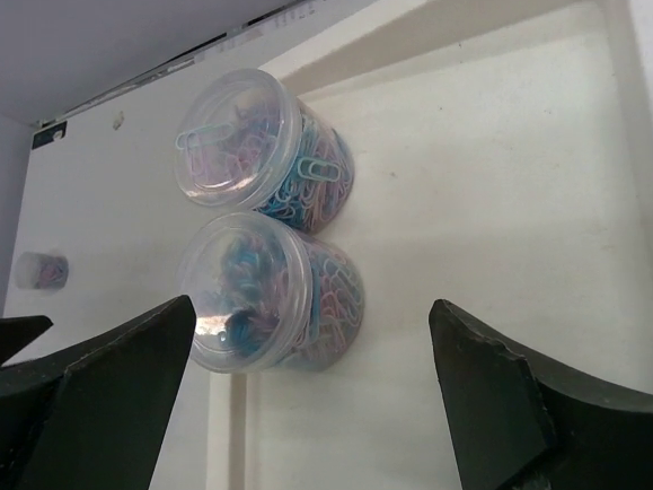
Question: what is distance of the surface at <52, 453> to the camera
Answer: 7.4 centimeters

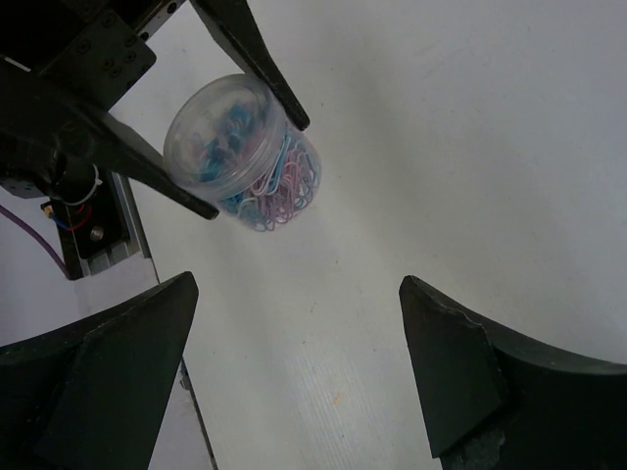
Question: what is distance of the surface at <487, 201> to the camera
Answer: 37.8 centimeters

